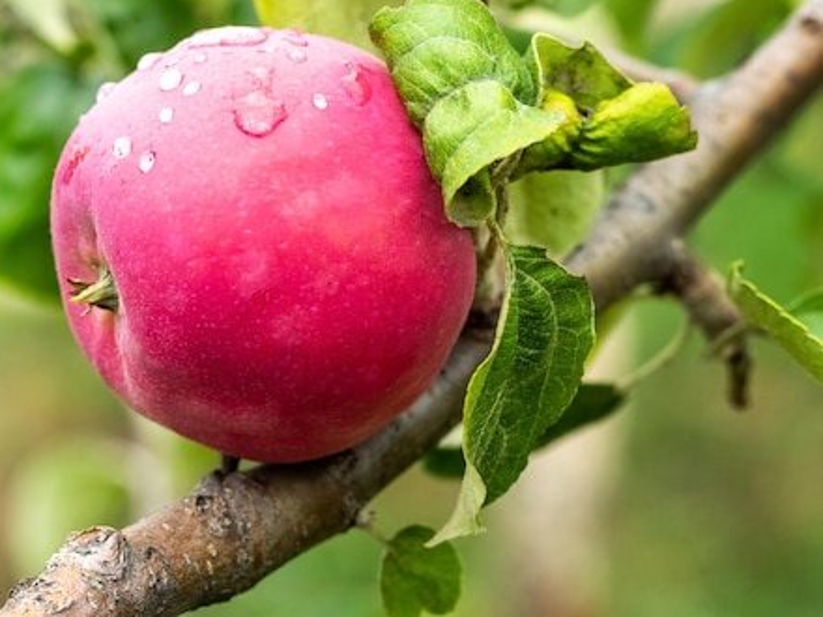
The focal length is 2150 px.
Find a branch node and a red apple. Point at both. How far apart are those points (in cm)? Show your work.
Branch node: pixel (713, 318), depth ≈ 43.9 cm
Red apple: pixel (260, 243), depth ≈ 33.4 cm
Offset across the image ≈ 9.5 cm
Depth offset = 43.9 − 33.4 = 10.5 cm
Total distance = √(offset across the image² + depth offset²) = √(9.5² + 10.5²) = 14.2 cm
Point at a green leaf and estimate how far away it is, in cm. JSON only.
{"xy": [522, 378], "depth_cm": 33.8}
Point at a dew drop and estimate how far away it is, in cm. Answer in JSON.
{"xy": [231, 36], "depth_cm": 36.0}
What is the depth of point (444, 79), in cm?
33.7
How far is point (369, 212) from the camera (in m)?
0.34
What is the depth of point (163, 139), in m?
0.34
